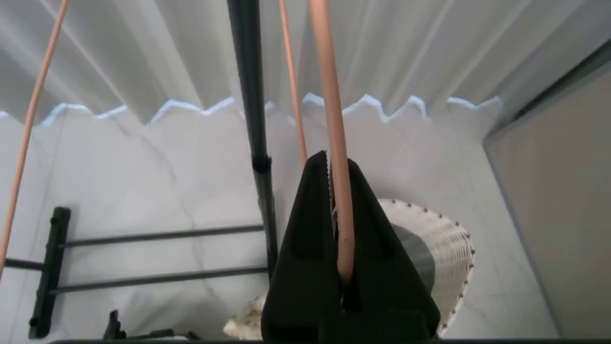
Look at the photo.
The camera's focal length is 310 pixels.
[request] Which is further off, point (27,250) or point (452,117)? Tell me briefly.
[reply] Looking at point (27,250) and point (452,117), the one further back is point (452,117).
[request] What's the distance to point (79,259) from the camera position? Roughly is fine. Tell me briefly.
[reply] Seen from the camera, point (79,259) lies at a depth of 1021 mm.
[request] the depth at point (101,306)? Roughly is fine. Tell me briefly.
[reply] The distance between the lens and point (101,306) is 976 mm.
